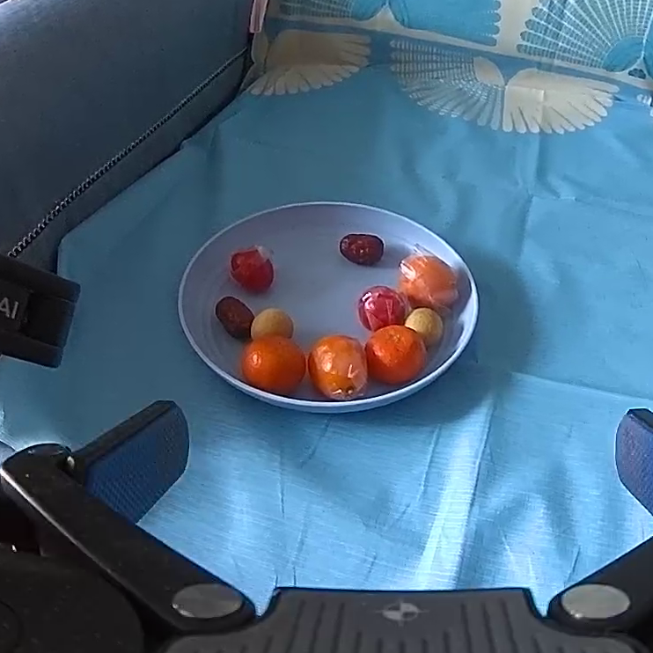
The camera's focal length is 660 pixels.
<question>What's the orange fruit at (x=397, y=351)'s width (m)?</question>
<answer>0.037 m</answer>
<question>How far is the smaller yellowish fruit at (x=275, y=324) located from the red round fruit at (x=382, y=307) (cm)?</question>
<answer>6.9 cm</answer>
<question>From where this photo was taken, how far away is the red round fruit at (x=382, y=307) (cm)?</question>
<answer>42.1 cm</answer>
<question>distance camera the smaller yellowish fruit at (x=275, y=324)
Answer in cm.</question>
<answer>40.5 cm</answer>
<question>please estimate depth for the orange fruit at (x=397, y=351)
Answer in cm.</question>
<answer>39.1 cm</answer>
